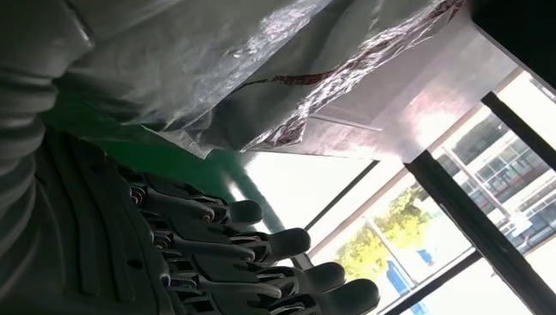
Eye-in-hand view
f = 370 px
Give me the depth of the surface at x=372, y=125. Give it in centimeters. Estimated at 41.3 cm.
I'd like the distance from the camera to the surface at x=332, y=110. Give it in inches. Its depth is about 13.1 in.
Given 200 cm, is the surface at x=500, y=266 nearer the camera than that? no
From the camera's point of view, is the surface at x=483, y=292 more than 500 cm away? no
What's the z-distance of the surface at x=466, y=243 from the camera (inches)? I'd estimate 102.4 in.
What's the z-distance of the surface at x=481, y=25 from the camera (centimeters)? I'd say 34.7 cm.
